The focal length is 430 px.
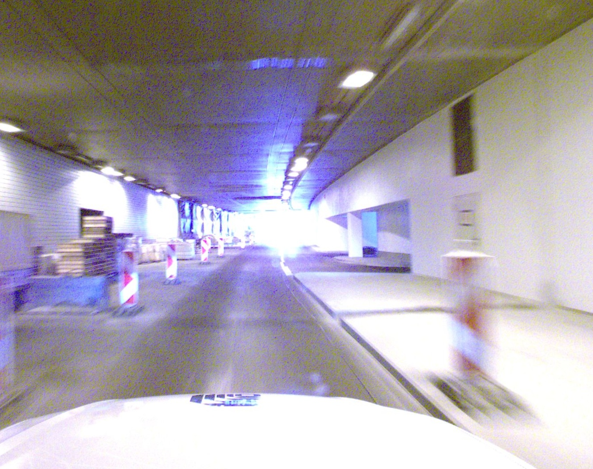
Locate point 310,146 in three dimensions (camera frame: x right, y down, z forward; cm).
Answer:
(30, -286, 1444)

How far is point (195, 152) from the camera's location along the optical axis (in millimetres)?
15397

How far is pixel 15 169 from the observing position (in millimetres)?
11368

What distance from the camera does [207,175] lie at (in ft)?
71.6

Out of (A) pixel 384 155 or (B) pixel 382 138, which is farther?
(A) pixel 384 155

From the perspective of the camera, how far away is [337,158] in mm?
18410

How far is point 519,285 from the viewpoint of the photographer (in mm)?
8808

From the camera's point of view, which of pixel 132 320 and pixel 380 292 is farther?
pixel 380 292

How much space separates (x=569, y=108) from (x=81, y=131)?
1103 centimetres

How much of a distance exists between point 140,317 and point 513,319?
5.85 metres

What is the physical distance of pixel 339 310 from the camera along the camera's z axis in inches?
308

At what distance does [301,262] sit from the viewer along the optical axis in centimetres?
2126

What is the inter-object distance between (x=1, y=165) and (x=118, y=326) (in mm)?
7383

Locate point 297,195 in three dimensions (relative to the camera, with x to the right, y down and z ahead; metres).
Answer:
(-0.29, -3.24, 36.26)

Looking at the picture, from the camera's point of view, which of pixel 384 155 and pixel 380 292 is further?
pixel 384 155

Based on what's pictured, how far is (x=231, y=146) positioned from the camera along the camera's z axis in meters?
14.5

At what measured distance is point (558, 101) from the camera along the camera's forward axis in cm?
760

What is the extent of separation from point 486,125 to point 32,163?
40.9 feet

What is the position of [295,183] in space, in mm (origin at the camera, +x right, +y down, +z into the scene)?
(-322, -3134, 27292)

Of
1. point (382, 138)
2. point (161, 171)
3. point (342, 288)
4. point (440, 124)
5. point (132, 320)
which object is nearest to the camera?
point (132, 320)

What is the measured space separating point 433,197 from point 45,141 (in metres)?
11.5

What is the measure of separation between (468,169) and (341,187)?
1434 centimetres

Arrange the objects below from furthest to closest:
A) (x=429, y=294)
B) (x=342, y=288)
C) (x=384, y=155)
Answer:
(x=384, y=155), (x=342, y=288), (x=429, y=294)
